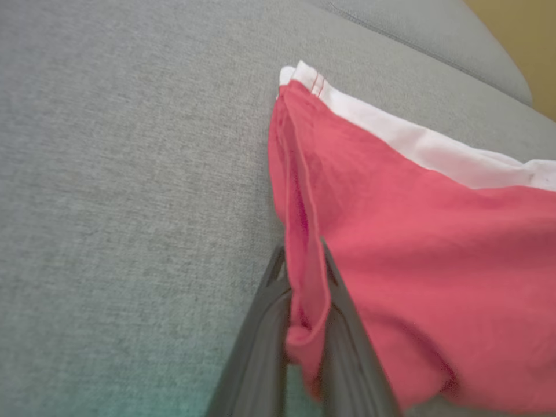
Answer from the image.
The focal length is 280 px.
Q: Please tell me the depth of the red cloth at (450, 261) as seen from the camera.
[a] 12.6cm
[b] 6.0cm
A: a
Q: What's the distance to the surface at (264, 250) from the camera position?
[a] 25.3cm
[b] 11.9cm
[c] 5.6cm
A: b
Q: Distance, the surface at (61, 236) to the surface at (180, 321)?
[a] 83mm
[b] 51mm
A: b
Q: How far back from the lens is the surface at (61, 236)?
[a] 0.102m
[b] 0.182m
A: a
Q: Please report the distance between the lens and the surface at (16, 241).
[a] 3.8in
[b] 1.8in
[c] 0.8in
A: a
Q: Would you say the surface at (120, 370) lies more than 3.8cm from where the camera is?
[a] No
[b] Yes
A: b
